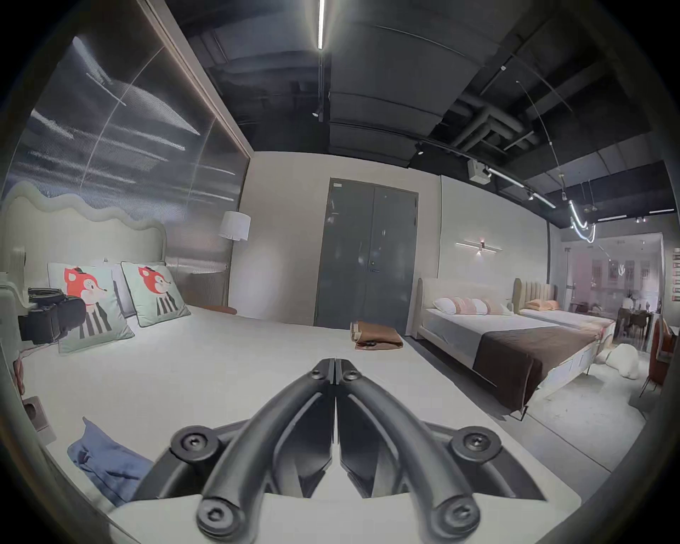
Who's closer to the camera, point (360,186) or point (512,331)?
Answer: point (512,331)
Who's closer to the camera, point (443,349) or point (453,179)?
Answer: point (443,349)
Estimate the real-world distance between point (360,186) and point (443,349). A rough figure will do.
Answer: 2.6 m
